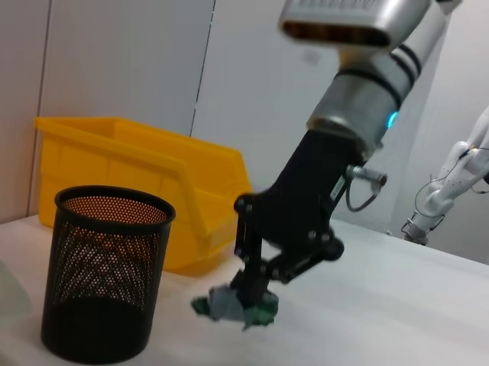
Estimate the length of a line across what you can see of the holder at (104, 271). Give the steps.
Real span ~ 7.6 cm
Opposite edges: (48, 269), (159, 281)
Apparent span = sqrt((159 - 48)**2 + (281 - 269)**2) = 112 px
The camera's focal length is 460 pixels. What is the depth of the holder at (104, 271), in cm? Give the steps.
Distance from the camera = focal length * real span / apparent span = 460 * 7.6 / 112 = 31.2 cm
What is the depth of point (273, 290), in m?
0.488
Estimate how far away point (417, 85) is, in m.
0.774
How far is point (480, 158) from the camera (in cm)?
170.6
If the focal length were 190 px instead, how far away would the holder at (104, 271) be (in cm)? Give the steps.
Distance from the camera = focal length * real span / apparent span = 190 * 7.6 / 112 = 12.9 cm
